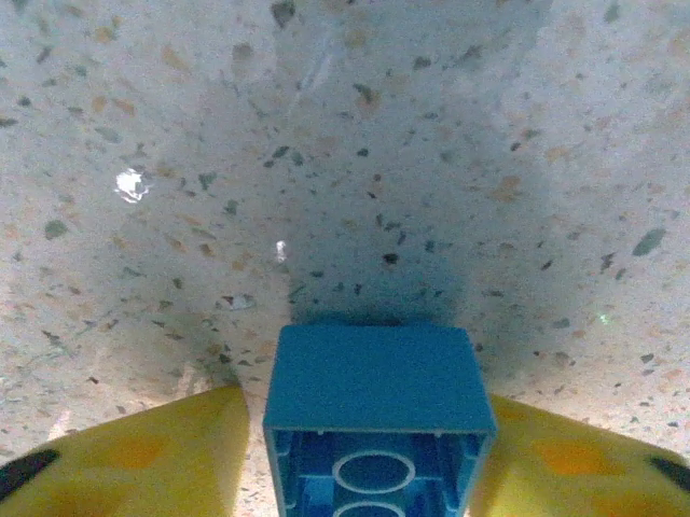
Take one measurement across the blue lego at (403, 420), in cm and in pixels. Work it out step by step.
Real size ≈ 3.1 cm
Endpoints: (264, 420), (494, 420)
Apparent size = 494 - 264 = 230 px
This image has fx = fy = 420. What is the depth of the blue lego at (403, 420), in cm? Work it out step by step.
Depth = focal length · real size / apparent size = 420 · 3.1 / 230 = 5.7 cm
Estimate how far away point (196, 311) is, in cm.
7.6
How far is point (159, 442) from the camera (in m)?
0.070
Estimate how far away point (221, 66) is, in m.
0.053
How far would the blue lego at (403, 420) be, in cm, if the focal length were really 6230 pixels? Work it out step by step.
Depth = focal length · real size / apparent size = 6230 · 3.1 / 230 = 84.0 cm
